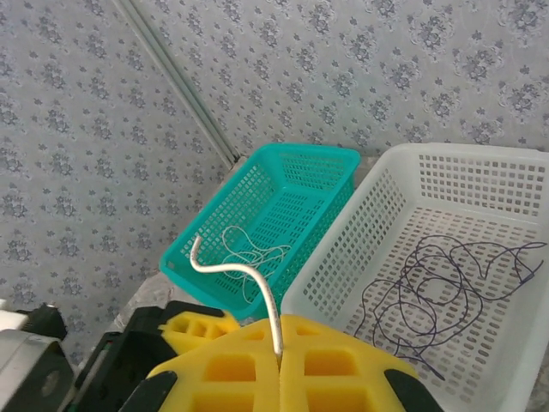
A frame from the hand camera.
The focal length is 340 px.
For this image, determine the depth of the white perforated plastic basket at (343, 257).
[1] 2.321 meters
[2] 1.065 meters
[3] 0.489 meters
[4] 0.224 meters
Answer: 3
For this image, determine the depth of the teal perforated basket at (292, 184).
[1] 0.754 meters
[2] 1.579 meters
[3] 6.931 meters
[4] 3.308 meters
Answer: 1
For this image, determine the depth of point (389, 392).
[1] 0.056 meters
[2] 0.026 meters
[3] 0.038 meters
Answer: 1
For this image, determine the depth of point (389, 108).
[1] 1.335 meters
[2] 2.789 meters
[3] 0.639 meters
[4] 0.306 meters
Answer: 3
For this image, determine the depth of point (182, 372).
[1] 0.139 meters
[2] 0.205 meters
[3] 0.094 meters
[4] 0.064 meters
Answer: 4
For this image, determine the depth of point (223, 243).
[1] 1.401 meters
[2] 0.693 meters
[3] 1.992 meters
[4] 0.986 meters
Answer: 2
